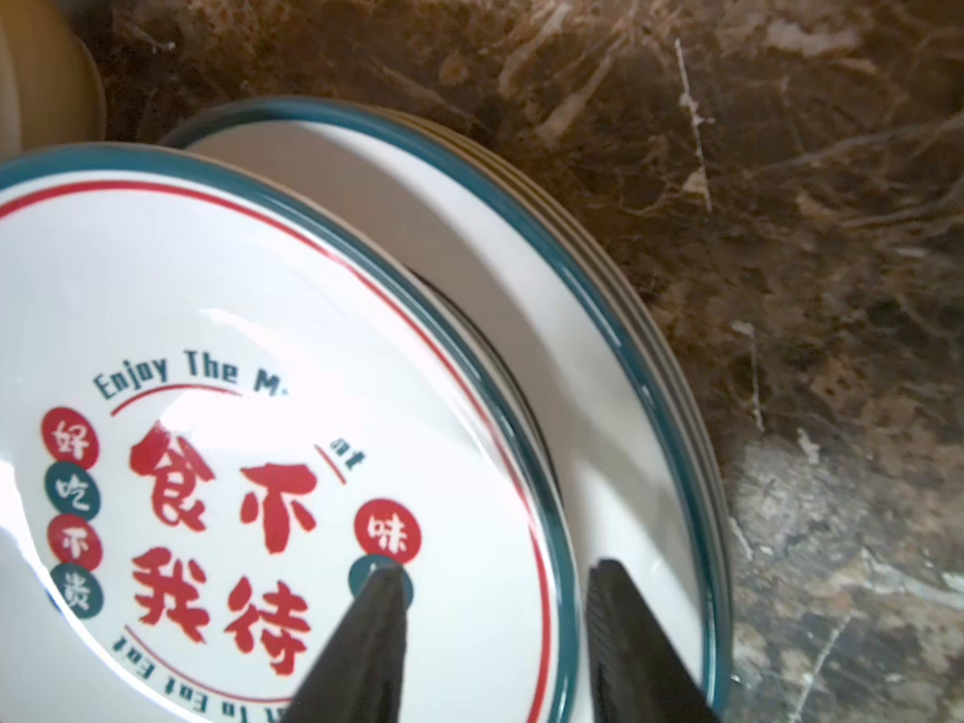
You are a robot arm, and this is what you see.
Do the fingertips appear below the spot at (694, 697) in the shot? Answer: No.
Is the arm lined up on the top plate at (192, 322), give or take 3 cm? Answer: No.
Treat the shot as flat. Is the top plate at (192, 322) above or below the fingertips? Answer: Above.
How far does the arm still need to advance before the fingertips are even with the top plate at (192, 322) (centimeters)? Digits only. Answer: 5.0
